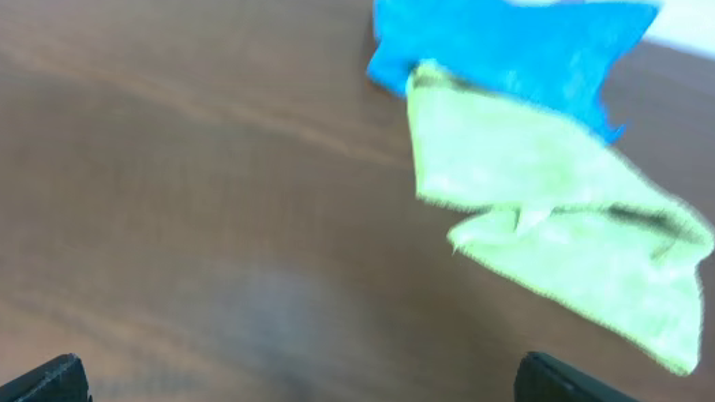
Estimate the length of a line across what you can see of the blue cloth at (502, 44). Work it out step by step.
True size ~ 19.2 cm
Opposite edges: (374, 16), (610, 68)
Size in the image = sqrt((610 - 374)**2 + (68 - 16)**2) = 242 px
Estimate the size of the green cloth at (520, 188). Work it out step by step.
True size ~ 22.2 cm
Opposite edges: (411, 127), (700, 289)
Size in the image = sqrt((700 - 411)**2 + (289 - 127)**2) = 331 px
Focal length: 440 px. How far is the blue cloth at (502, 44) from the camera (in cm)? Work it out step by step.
Depth = focal length * true size / size in the image = 440 * 19.2 / 242 = 34.9 cm
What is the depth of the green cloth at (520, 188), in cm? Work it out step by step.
Depth = focal length * true size / size in the image = 440 * 22.2 / 331 = 29.5 cm
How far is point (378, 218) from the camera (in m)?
0.288
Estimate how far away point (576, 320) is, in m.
0.267
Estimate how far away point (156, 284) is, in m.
0.235
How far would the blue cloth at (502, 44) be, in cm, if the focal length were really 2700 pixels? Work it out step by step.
Depth = focal length * true size / size in the image = 2700 * 19.2 / 242 = 214.2 cm
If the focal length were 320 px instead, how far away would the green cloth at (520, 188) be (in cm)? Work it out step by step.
Depth = focal length * true size / size in the image = 320 * 22.2 / 331 = 21.5 cm
